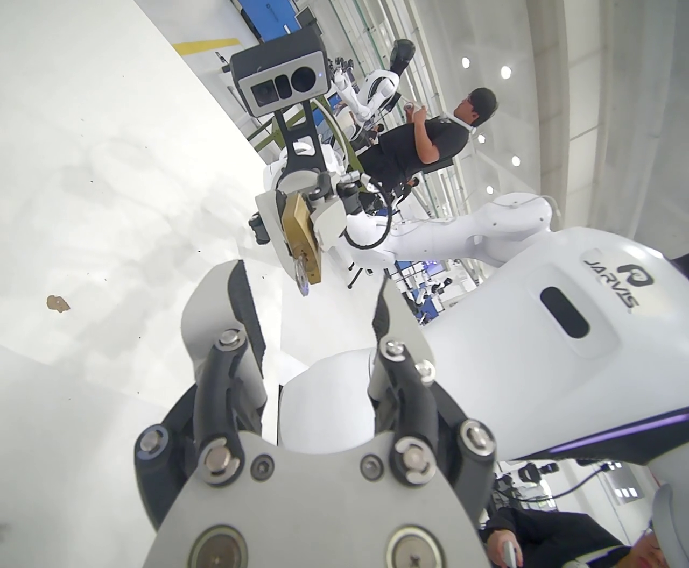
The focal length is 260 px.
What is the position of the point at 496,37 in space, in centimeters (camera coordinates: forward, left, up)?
(343.8, -251.9, 368.5)

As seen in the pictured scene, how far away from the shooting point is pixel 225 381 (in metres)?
0.075

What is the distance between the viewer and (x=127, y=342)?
200 mm

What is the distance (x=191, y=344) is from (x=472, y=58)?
19.522ft

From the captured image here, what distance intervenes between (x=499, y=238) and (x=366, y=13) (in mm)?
5875

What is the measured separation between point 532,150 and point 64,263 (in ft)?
19.426

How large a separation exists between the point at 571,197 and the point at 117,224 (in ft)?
19.890

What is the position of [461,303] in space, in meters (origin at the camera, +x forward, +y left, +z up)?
(0.402, -0.214, -0.026)

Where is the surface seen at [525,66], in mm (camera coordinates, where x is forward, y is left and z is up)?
(3410, -2898, 3203)

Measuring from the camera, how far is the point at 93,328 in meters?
0.182

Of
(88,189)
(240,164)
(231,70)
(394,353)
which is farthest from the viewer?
(240,164)

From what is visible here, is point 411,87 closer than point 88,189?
No

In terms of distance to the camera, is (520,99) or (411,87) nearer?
(520,99)

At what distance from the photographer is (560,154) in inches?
150.55

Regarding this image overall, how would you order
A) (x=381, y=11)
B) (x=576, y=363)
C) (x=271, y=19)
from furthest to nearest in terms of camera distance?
1. (x=381, y=11)
2. (x=271, y=19)
3. (x=576, y=363)

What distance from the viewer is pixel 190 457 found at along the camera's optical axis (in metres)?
0.065

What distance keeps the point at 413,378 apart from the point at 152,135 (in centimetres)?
41.9

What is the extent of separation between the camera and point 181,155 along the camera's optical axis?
0.361 meters

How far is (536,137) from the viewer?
3.968 meters

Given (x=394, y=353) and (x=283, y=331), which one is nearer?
(x=394, y=353)

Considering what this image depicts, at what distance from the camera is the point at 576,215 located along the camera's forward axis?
4374 mm

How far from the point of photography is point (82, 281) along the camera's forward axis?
0.188m

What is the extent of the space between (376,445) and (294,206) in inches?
4.52
